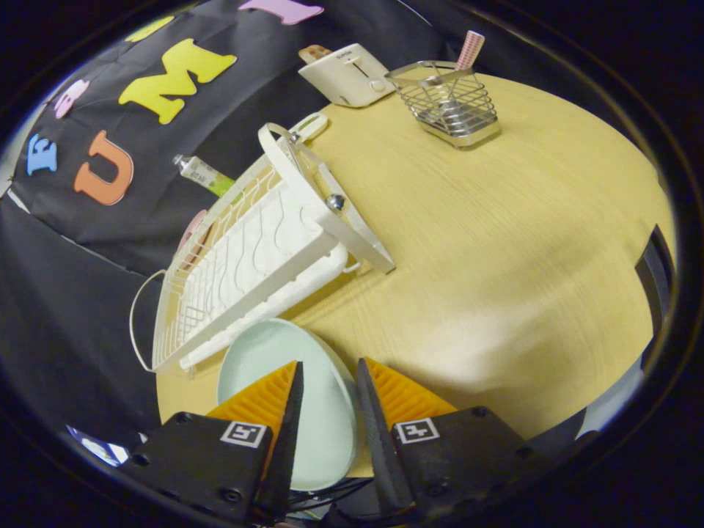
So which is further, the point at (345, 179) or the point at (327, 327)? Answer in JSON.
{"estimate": "point at (345, 179)"}
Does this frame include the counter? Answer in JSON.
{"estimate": true}
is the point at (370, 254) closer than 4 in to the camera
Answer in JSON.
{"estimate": false}
